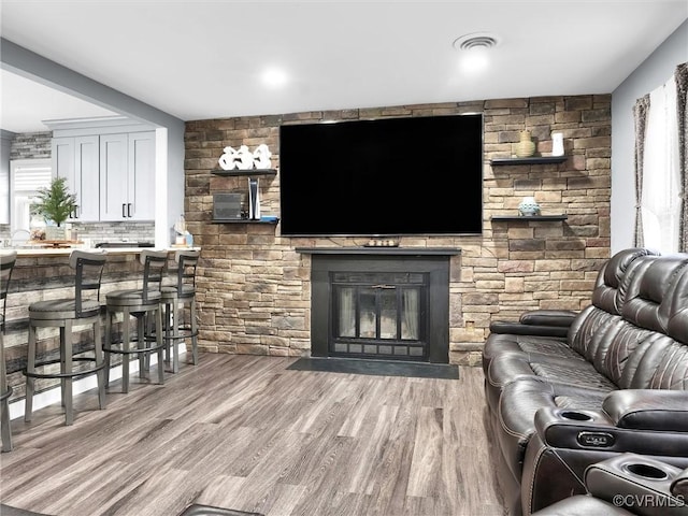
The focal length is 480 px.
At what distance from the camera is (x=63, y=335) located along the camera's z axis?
3195 millimetres

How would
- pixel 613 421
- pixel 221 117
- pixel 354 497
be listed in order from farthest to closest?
pixel 221 117 → pixel 354 497 → pixel 613 421

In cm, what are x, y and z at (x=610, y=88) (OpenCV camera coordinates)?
(241, -153, 435)

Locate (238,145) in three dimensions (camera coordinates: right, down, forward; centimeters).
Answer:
(-117, -124, 532)

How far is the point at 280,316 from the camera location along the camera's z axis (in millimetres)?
5230

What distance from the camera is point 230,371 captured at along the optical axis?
457 cm

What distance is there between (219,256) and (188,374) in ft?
4.91

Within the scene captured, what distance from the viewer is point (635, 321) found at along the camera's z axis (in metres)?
2.60

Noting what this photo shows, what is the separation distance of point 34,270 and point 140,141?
9.13ft

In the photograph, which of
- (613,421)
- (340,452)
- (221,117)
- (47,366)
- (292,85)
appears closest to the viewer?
(613,421)

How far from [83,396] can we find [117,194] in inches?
114

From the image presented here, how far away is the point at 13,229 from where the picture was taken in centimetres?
699

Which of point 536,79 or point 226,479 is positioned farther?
point 536,79

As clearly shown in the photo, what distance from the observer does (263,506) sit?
2.16 metres

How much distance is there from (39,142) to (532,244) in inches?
265

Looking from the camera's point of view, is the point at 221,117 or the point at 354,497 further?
the point at 221,117

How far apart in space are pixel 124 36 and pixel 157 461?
2731 millimetres

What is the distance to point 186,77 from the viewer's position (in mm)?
4059

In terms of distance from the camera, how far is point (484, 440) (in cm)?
291

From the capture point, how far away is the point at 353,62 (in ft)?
12.2

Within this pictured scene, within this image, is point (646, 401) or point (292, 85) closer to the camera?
point (646, 401)

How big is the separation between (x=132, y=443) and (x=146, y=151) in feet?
12.7

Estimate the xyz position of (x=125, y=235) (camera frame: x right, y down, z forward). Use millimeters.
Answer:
(-2875, -290, 6320)
